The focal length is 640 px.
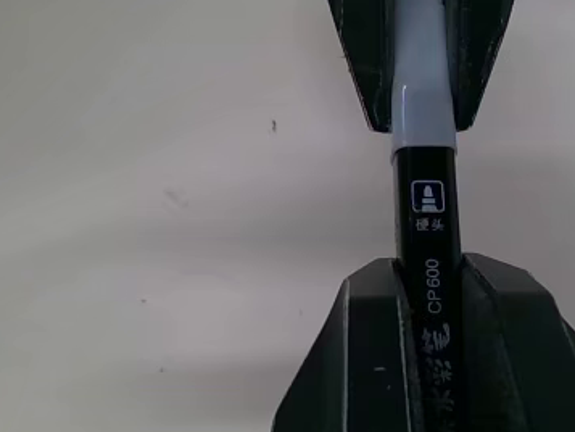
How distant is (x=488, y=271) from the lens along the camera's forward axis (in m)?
0.082

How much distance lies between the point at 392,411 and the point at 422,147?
1.85 inches

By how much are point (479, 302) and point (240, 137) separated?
0.398 feet

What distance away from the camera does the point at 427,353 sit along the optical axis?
8.4 cm

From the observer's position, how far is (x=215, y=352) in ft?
0.533

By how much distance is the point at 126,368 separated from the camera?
0.156 metres

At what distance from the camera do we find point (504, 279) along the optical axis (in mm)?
79

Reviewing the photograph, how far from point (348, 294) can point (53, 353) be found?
101 millimetres

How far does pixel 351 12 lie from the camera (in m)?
0.103

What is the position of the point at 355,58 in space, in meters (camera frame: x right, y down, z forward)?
(0.011, -0.026, 0.104)

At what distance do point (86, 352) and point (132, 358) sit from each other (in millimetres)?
11

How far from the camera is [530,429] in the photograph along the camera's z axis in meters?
0.058

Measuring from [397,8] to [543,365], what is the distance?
0.212 ft

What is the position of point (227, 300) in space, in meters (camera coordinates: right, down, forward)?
(-0.015, 0.022, 0.169)

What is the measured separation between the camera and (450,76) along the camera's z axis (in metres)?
0.102

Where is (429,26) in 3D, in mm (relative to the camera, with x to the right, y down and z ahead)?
(23, -31, 103)

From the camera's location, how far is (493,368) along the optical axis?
0.069 meters
